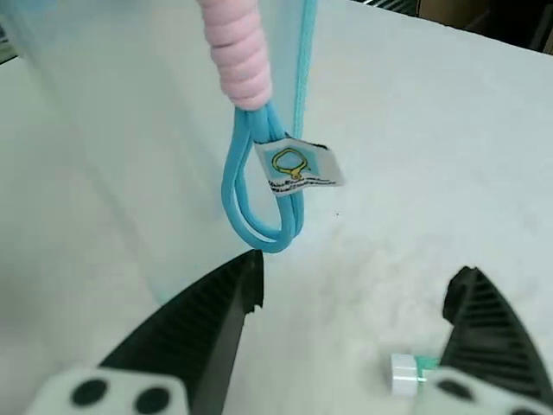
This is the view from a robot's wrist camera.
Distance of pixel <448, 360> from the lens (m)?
0.084 meters
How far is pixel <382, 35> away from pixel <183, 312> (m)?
0.492 meters
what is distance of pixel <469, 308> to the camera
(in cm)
10.1 centimeters
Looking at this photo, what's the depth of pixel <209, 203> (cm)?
31.1 centimeters
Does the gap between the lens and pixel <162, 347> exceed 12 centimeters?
no
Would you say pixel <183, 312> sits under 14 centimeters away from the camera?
yes
